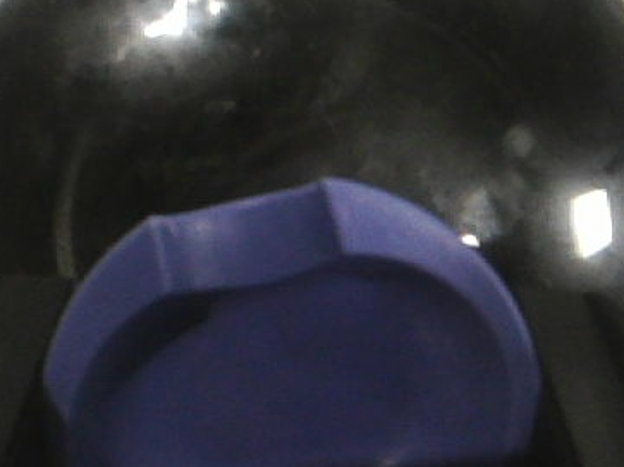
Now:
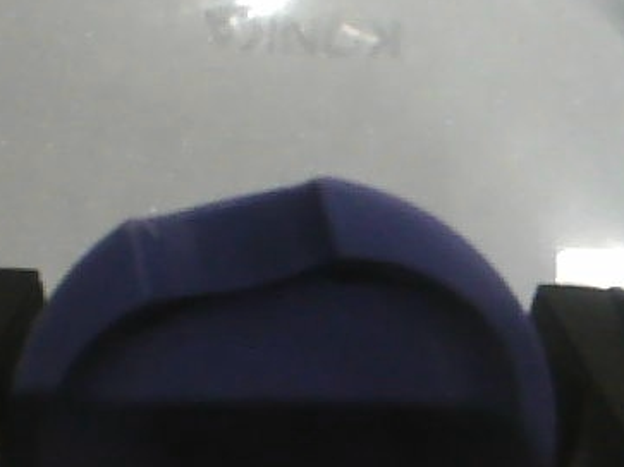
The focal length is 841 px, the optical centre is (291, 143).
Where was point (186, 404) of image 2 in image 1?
moved
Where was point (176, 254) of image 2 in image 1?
on the gripper
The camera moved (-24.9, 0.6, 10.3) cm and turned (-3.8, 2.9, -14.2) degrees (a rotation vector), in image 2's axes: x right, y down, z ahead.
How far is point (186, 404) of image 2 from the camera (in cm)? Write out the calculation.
In image 1: it moved, so can't triangulate
Depth ≈ 7.8 cm
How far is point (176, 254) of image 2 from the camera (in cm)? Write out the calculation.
In image 1: it moves with the camera, so can't triangulate
Depth ≈ 7.9 cm
